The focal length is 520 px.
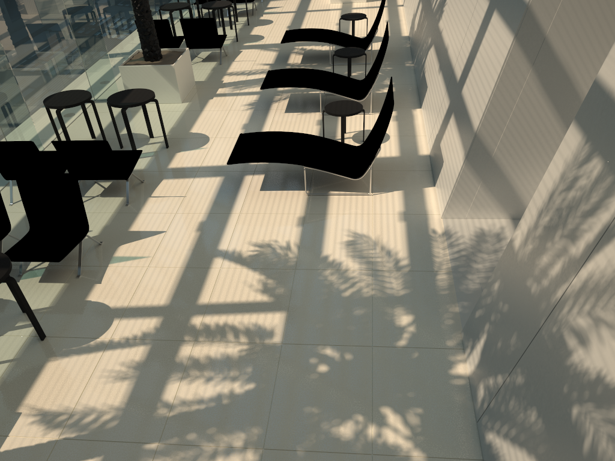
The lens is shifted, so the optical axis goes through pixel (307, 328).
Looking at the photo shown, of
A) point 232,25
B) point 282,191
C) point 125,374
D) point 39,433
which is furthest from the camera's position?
point 232,25

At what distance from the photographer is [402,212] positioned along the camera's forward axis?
6.35 m

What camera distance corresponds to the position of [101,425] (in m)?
4.21

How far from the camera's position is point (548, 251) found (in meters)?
3.42

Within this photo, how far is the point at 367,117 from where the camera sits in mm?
8541

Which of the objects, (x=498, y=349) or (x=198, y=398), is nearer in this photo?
(x=498, y=349)

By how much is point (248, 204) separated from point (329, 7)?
10.5m

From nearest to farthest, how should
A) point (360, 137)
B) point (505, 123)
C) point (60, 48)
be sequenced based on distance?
point (505, 123) → point (360, 137) → point (60, 48)

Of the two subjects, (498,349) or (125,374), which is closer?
(498,349)

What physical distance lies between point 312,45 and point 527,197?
7.84 m

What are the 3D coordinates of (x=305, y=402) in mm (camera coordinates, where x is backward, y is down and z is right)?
(-4281, 610, -12)

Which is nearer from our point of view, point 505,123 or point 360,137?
point 505,123

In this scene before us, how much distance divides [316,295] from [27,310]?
8.80 ft

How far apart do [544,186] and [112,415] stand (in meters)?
3.72

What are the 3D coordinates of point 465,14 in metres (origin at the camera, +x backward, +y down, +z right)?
(-6.89, -4.13, 2.08)

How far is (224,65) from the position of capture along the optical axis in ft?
35.8

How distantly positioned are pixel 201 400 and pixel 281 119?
592cm

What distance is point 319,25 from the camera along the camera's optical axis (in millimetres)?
12891

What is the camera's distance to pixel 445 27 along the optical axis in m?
8.00

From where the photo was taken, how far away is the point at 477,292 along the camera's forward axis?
5192 mm

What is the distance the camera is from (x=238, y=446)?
13.1ft

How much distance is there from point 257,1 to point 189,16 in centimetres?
253

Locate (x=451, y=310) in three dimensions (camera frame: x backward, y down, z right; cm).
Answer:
(-501, -17, 138)
